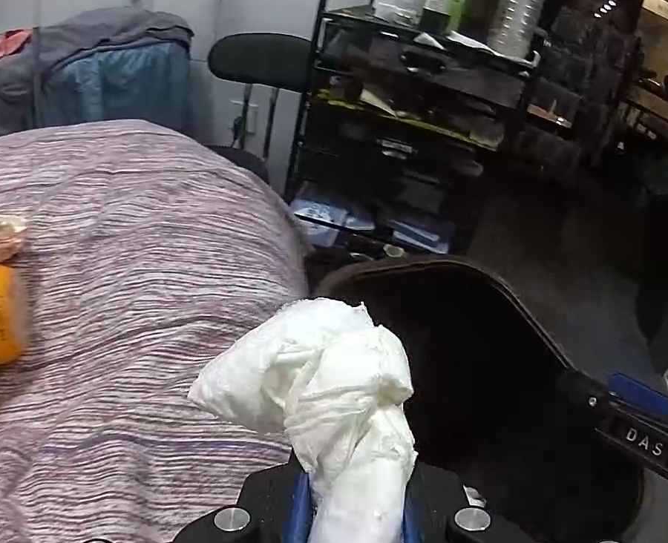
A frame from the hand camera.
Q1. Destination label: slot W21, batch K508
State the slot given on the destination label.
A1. Slot W21

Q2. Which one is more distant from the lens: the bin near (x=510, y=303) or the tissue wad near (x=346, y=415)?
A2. bin

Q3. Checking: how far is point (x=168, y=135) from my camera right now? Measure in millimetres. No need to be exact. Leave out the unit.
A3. 414

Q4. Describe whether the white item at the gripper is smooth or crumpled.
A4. It is crumpled and bunched up.

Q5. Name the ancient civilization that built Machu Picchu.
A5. The Inca civilization built Machu Picchu.

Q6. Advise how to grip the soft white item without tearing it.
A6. Pinch gently, don't pull hard.

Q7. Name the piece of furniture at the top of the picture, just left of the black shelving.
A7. It is a dark chair.

